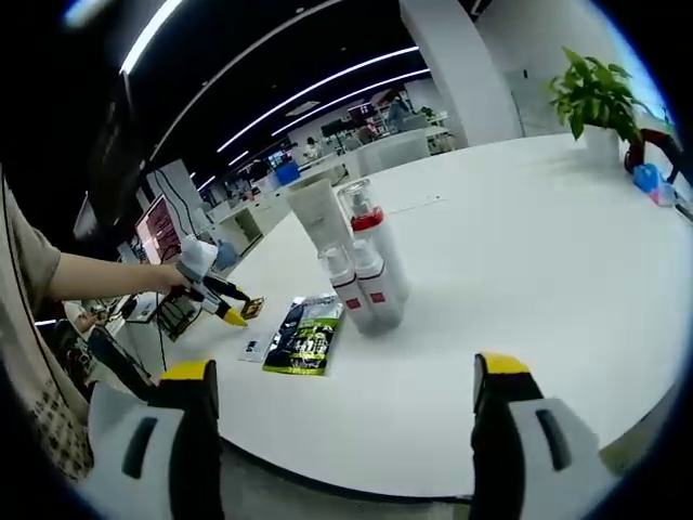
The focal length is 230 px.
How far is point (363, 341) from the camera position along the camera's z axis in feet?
0.904

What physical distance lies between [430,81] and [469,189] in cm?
588.7

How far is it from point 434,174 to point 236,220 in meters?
3.822

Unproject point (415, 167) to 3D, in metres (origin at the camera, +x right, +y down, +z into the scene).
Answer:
(0.313, -0.407, 0.917)

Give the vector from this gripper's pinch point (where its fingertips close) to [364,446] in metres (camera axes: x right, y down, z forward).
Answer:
(0.007, 0.119, 0.030)

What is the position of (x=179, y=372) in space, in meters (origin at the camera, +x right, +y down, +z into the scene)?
(-0.077, 0.053, 0.075)

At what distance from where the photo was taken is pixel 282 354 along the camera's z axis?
30.7cm

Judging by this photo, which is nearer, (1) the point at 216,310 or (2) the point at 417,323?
(2) the point at 417,323

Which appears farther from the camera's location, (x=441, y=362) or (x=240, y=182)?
(x=240, y=182)

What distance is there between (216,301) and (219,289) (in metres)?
0.084

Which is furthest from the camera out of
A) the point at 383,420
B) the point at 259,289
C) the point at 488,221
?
the point at 259,289

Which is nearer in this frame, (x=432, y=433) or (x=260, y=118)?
(x=432, y=433)

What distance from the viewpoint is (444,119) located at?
3701mm

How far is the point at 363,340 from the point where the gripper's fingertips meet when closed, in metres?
0.157

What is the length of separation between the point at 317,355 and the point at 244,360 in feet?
0.493

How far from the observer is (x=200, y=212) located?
3464 millimetres

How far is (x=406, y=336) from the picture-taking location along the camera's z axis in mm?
254

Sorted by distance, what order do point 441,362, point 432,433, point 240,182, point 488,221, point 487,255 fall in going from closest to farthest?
point 432,433
point 441,362
point 487,255
point 488,221
point 240,182

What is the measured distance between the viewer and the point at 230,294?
46.6 centimetres

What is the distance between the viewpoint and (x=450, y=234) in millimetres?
387

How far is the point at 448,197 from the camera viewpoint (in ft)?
1.711

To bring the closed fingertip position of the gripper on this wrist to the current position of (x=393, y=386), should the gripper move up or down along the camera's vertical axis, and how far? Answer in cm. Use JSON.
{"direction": "down", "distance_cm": 7.6}

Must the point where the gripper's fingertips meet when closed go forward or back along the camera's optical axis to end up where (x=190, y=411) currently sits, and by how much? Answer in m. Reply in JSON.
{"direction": "back", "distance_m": 0.074}

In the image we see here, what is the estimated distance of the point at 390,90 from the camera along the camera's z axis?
4.419 meters

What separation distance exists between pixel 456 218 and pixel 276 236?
67.0 cm

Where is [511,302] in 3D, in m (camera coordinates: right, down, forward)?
(0.199, 0.052, 0.215)

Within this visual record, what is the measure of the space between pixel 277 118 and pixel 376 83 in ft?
8.571
